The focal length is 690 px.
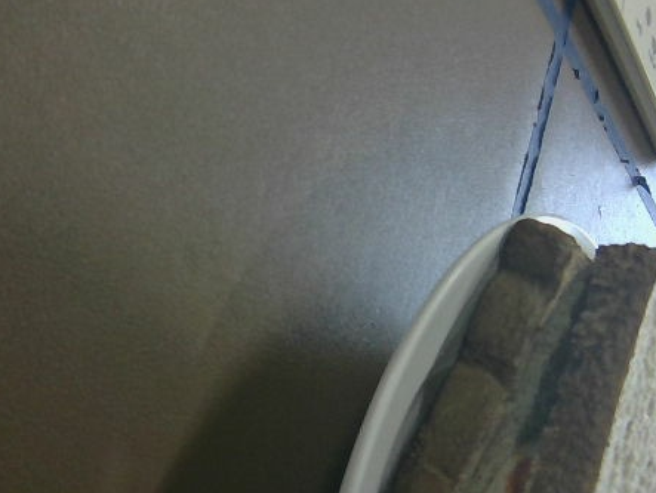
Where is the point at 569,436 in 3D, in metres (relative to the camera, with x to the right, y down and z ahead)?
(0.056, 0.044, 0.159)

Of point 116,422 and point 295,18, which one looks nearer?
point 116,422

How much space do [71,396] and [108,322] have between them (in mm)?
15

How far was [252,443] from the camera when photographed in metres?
0.158

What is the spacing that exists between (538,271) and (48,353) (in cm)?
11.4

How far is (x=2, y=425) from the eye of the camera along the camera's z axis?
114mm

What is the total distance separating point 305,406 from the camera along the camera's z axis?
0.172m

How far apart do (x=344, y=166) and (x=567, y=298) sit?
0.214 feet

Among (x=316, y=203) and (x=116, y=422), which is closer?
(x=116, y=422)

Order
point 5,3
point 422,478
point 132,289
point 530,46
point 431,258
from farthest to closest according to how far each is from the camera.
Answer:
1. point 530,46
2. point 431,258
3. point 422,478
4. point 132,289
5. point 5,3

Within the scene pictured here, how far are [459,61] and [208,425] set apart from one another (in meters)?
0.142

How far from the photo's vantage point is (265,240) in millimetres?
159

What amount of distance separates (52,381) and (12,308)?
15 millimetres

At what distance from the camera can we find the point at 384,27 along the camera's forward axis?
0.192 meters

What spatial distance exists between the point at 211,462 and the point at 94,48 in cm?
8.8

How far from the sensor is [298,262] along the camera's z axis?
167mm

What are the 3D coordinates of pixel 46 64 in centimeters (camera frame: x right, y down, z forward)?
(-4.8, -3.1, 11.7)

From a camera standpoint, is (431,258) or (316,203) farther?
(431,258)

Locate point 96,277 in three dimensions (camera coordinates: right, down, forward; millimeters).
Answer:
(-42, 6, 126)

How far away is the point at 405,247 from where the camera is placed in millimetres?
203

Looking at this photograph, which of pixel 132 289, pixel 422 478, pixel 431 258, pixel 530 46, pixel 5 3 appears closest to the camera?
pixel 5 3

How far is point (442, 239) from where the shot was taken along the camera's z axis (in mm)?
219

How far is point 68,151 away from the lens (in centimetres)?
12.1
